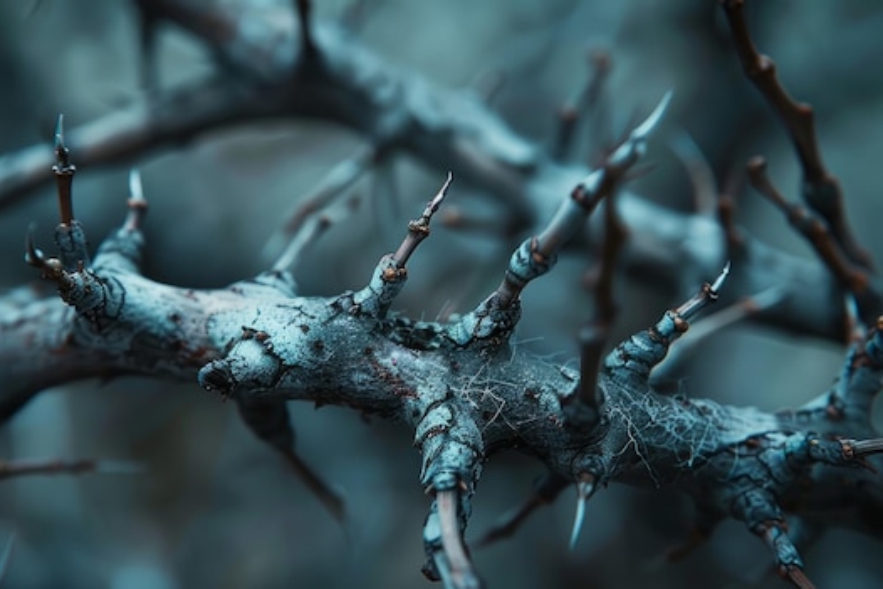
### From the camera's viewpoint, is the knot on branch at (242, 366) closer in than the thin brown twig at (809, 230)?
yep

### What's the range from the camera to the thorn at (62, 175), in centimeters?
18.4 cm

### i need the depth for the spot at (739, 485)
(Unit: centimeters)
20.5 cm

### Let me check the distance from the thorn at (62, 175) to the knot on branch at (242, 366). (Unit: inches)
1.5 in

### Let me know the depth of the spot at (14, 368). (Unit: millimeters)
237 mm

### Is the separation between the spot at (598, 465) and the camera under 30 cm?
yep

